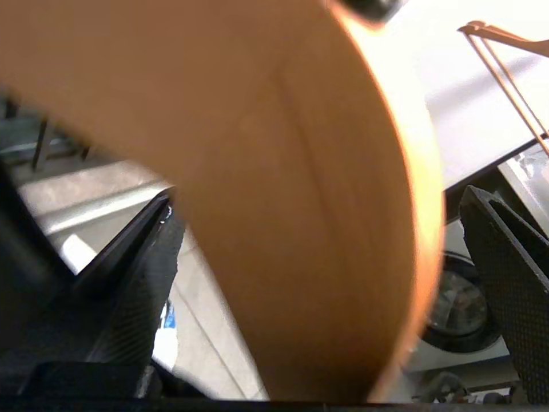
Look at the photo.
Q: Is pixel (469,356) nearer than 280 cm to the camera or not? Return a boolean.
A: true
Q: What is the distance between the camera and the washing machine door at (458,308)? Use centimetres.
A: 148.6 cm
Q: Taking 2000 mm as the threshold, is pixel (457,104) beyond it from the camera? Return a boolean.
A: false
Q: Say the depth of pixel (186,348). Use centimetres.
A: 129.7 cm
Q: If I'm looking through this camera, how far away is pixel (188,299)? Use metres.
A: 1.389 m
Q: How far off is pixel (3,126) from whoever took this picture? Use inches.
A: 31.9 in
